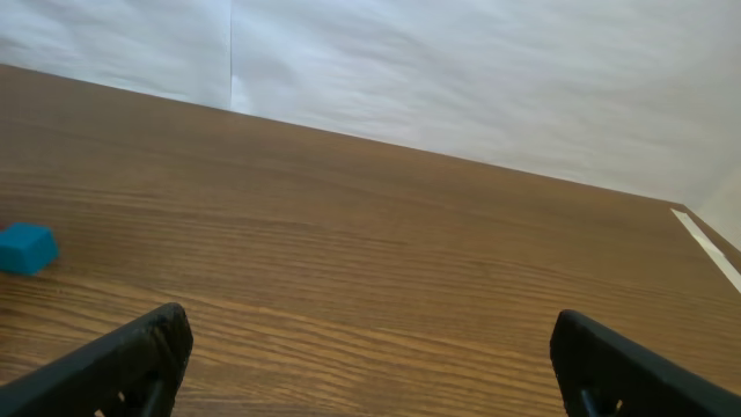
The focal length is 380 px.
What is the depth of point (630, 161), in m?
0.625
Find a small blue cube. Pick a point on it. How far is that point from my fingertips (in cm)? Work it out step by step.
Where the fingertips would meet: at (370, 329), depth ≈ 9.9 cm
Small blue cube: at (24, 248), depth ≈ 27.7 cm
Ahead = object depth - fingertip depth = 27.7 - 9.9 = 17.8 cm
Right of the fingertips ≈ -25.4 cm
Down from the fingertips ≈ -0.4 cm
Total distance = √(ahead² + right² + down²) = √(17.8² + (-25.4)² + (-0.4)²) = 31.0 cm
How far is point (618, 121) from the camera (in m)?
0.587
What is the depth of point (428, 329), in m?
0.320
